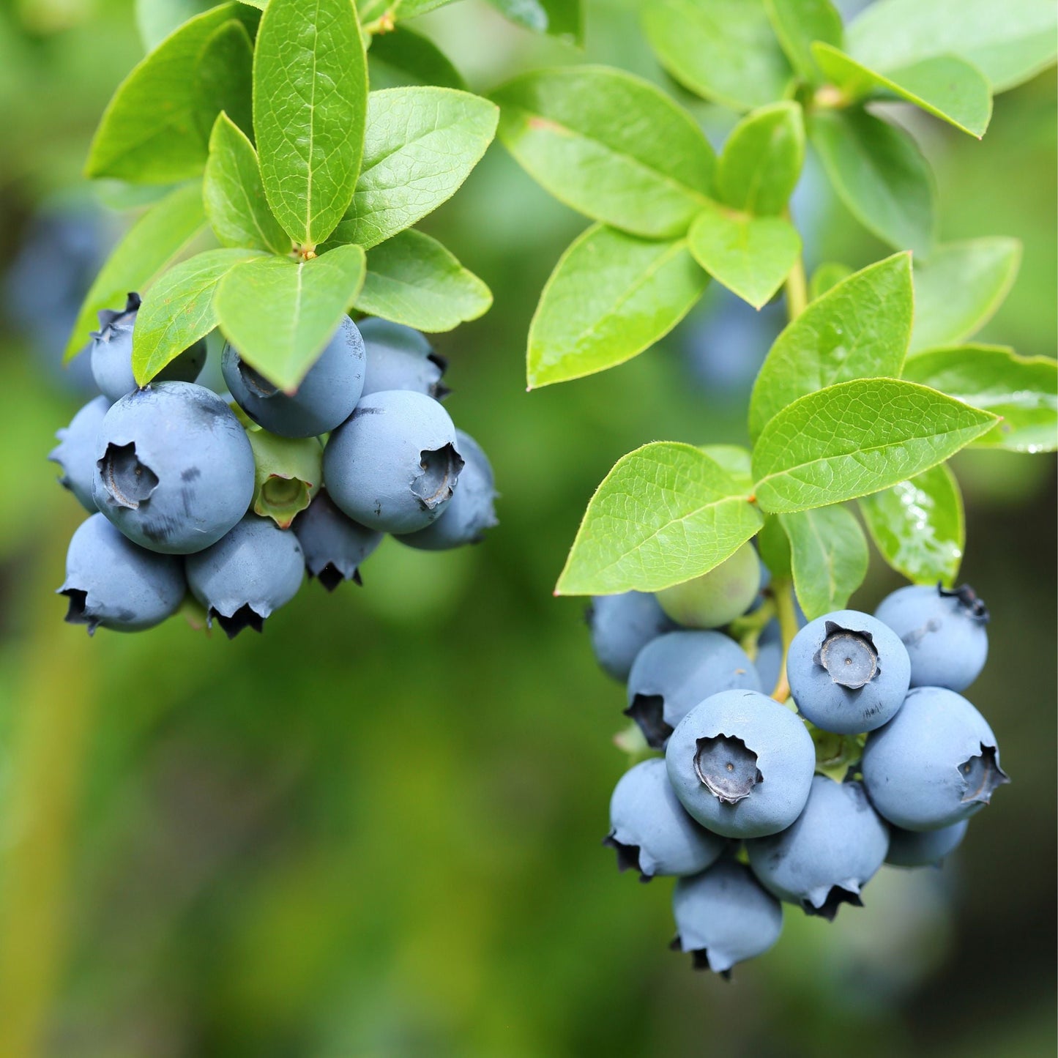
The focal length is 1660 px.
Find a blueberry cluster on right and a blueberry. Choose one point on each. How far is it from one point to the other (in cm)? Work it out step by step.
Blueberry cluster on right: at (774, 761), depth ≈ 15.5 cm
Blueberry: at (173, 466), depth ≈ 15.1 cm
Offset in the image plane ≈ 6.2 cm
Depth offset = 15.5 - 15.1 = 0.4 cm
Straight-line distance = sqrt(offset in the image plane^2 + depth offset^2) = sqrt(6.2^2 + 0.4^2) = 6.2 cm
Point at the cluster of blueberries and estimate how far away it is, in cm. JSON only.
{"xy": [220, 468], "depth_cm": 15.4}
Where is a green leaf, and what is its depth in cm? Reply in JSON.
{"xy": [857, 442], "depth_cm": 15.7}
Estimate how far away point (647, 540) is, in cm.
15.4
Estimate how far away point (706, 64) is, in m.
0.21
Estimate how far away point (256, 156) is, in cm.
15.5
